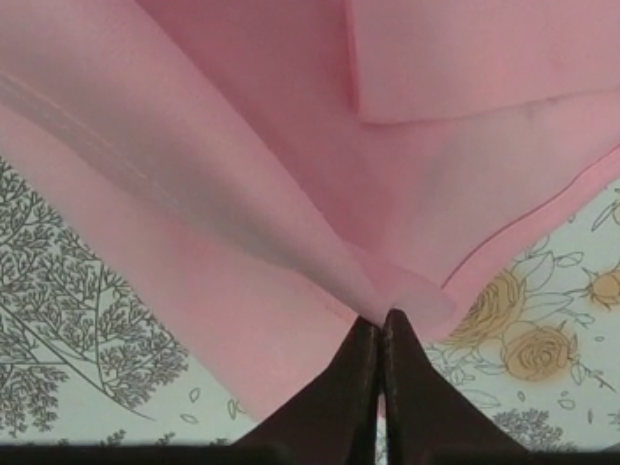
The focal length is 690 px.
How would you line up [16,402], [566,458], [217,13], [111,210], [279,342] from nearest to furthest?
1. [566,458]
2. [217,13]
3. [111,210]
4. [279,342]
5. [16,402]

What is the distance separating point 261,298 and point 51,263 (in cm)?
6.7

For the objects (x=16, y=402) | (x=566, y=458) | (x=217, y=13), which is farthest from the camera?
(x=16, y=402)

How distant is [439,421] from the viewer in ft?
0.267

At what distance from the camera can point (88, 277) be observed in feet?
0.759

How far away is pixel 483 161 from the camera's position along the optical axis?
0.215 metres

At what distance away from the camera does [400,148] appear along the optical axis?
0.210 meters

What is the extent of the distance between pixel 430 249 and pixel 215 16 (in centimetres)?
10.1

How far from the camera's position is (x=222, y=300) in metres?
0.225

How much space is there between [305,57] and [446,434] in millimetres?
169

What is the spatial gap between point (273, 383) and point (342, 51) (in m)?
0.120

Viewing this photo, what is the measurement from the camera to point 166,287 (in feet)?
0.733

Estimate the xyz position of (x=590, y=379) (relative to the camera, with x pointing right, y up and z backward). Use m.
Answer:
(0.116, -0.061, -0.275)

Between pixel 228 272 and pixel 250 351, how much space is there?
36mm

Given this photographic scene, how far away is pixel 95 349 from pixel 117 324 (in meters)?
0.013

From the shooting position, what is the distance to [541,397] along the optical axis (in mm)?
278

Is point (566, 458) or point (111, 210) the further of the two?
point (111, 210)

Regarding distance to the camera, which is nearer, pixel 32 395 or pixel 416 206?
pixel 416 206

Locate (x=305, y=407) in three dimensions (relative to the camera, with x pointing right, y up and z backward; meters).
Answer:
(0.000, -0.022, -0.088)

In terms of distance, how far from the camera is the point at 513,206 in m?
0.227

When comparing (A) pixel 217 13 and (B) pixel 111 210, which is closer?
(A) pixel 217 13

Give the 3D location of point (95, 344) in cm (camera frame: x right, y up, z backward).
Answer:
(-7.3, -3.8, -24.6)

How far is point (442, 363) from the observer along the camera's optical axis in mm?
264
